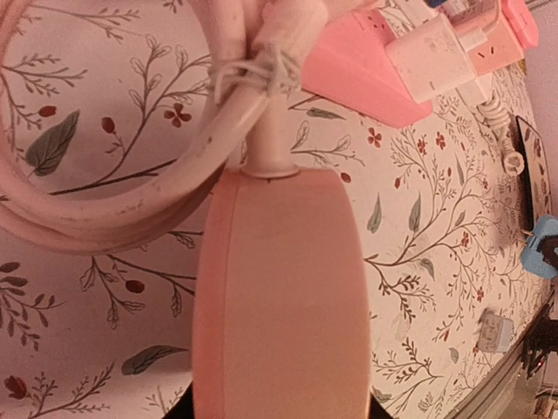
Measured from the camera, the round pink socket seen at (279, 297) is 2 in away.
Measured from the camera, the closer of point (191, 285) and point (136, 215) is point (136, 215).
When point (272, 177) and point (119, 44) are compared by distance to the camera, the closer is point (272, 177).
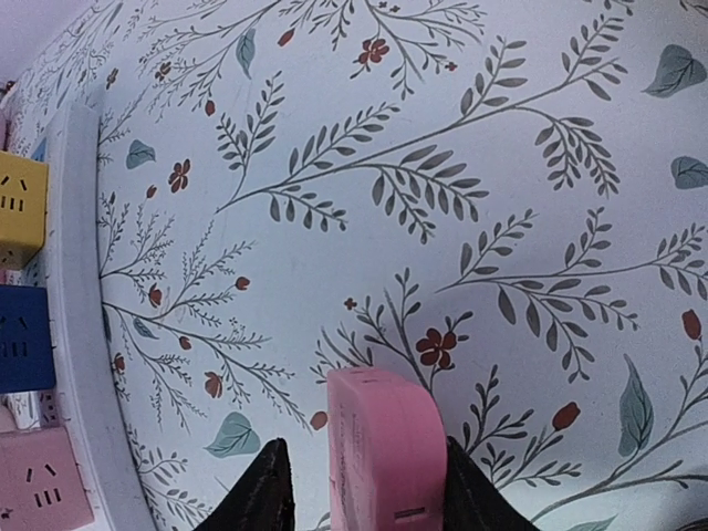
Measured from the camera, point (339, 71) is 5 in away.
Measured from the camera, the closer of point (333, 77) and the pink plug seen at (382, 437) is the pink plug seen at (382, 437).
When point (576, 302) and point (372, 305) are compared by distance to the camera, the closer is point (576, 302).
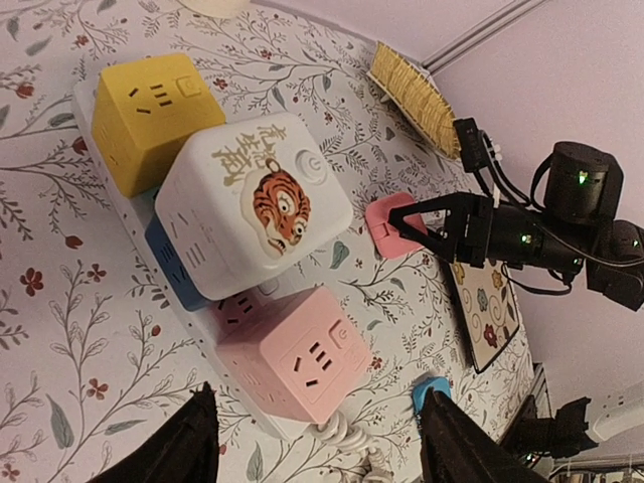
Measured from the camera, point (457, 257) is 12 in away.
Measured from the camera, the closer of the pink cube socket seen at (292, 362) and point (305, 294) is the pink cube socket seen at (292, 362).
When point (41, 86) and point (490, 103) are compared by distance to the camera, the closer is point (41, 86).
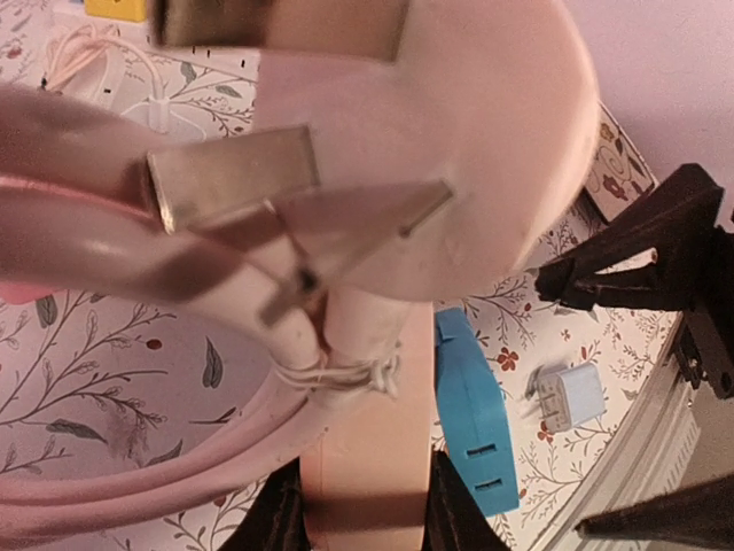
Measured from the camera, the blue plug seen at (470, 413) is 3 in away.
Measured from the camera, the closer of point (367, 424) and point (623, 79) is point (367, 424).
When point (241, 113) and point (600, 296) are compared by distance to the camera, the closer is point (600, 296).
